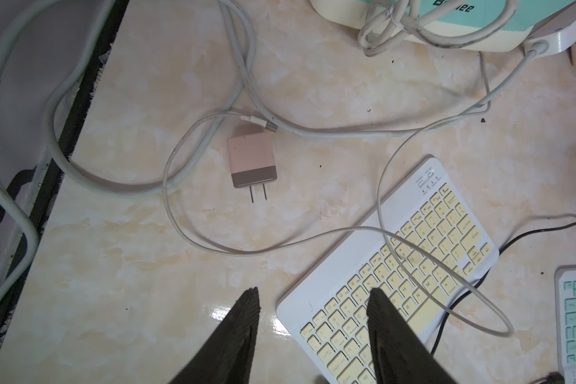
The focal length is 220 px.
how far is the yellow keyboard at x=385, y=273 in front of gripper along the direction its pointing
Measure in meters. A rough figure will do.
It's 0.11 m.

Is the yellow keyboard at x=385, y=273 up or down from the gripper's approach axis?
Move down.

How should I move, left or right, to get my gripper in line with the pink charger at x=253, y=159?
Left, no doubt.

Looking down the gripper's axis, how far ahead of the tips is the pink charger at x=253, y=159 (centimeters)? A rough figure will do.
13 cm or so.

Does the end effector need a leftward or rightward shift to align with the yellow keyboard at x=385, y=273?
That's right.

